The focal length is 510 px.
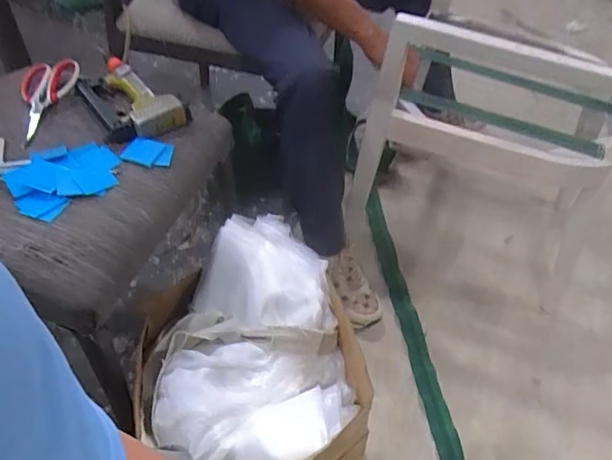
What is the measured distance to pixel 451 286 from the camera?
48.27 inches

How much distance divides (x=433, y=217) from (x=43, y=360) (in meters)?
1.162

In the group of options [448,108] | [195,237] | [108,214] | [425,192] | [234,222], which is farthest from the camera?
[425,192]

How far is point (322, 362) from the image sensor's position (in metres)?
0.900

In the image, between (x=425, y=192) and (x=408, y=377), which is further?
(x=425, y=192)

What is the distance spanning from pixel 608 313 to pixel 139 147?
1.110 m

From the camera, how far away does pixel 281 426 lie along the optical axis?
741 millimetres

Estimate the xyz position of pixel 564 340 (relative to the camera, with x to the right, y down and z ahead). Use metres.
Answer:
(0.580, 0.248, 1.137)

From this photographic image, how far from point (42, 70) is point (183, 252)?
0.518m

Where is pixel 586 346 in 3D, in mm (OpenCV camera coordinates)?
(627, 260, 1133)

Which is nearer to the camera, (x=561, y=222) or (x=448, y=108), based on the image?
(x=448, y=108)

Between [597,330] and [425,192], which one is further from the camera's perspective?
[425,192]

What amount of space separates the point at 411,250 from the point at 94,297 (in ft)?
2.702

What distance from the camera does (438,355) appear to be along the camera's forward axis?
1121 millimetres

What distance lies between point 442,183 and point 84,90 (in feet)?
3.225

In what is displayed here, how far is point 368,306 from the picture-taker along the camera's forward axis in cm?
110.6

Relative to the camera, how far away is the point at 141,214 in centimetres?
70.2

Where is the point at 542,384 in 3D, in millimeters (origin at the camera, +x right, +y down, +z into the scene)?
(501, 327, 1073)

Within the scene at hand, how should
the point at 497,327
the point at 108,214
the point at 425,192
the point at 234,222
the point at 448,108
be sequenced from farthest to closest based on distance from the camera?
the point at 425,192 → the point at 497,327 → the point at 448,108 → the point at 234,222 → the point at 108,214

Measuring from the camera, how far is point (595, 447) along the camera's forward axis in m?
0.986

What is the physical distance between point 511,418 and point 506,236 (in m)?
0.496

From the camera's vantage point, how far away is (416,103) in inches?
39.86

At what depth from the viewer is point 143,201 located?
2.344 ft
